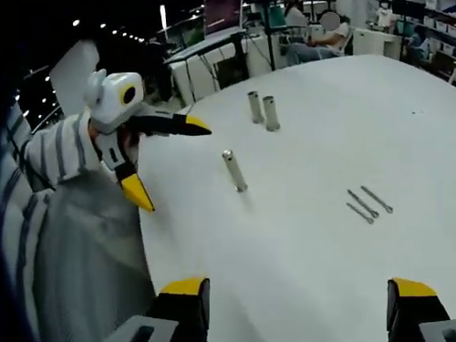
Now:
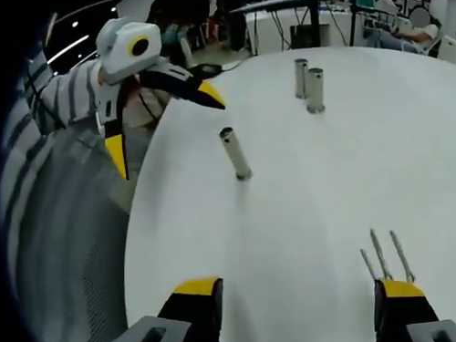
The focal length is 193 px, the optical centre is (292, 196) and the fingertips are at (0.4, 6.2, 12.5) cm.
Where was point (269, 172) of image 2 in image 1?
[261, 181]
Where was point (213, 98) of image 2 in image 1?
[201, 127]
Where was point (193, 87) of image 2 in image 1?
[181, 121]
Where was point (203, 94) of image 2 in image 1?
[191, 125]
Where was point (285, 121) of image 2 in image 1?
[254, 143]
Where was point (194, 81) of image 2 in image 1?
[180, 117]
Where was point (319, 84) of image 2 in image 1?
[272, 107]
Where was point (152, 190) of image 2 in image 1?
[162, 222]
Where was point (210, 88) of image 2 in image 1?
[195, 119]
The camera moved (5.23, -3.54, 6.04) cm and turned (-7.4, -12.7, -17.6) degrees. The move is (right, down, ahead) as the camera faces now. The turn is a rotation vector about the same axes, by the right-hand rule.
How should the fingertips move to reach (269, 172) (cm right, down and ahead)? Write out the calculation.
In image 1: (261, 181)
Lens distortion: small
With the camera's turn undone = (261, 181) rotated by (7.4, 12.7, 17.6) degrees = (313, 154)
Shift in x = 313 − 269 = 44 px
Pixels from centre = 313 − 292 = 21 px
Depth = (focal length × move right − pixels from centre × move ahead) ÷ shift = (193 × 5.23 − 21 × 6.04) ÷ 44 = (1009.39 − 126.84) ÷ 44 = 882.55 ÷ 44 = 20.1 cm
Right of the camera = (x − centre x) × depth ÷ focal length = (269 − 292) × 20.1 ÷ 193 = -2.4 cm
Down from the camera = (y − centre y) × depth ÷ focal length = (172 − 196) × 20.1 ÷ 193 = -2.5 cm
From the fingertips = (right, down, depth) − fingertips = (-2.4, -2.5, 20.1) − (0.4, 6.2, 12.5) = (-2.8, -8.7, 7.6) cm
Between the fingers? no
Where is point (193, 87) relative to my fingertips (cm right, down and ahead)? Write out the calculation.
In image 1: (181, 121)
Lens distortion: large, but it has little effect on this depth
With the camera's turn undone = (181, 121) rotated by (7.4, 12.7, 17.6) degrees = (256, 75)
Shift in x = 256 − 193 = 63 px
Pixels from centre = 256 − 292 = -36 px
Depth = (focal length × move right − pixels from centre × move ahead) ÷ shift = (193 × 5.23 − (-36) × 6.04) ÷ 63 = (1009.39 − (-217.44)) ÷ 63 = 1226.83 ÷ 63 = 19.5 cm
Right of the camera ≈ -12.6 cm
Down from the camera ≈ -14.0 cm
From the fingertips = (right, down, depth) − fingertips = (-12.6, -14.0, 19.5) − (0.4, 6.2, 12.5) = (-13.0, -20.2, 7.0) cm
Between the fingers? no
